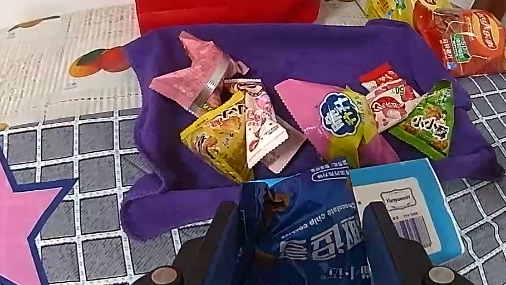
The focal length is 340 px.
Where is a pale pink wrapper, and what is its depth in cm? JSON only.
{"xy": [196, 76], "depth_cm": 29.1}
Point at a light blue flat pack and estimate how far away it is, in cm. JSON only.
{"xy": [413, 209], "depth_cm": 24.2}
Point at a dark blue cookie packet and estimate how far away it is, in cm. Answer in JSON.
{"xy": [307, 237], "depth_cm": 11.5}
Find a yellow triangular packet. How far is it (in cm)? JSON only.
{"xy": [218, 137], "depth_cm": 25.6}
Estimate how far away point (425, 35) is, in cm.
44.4
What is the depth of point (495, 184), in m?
0.35
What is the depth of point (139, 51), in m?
0.33
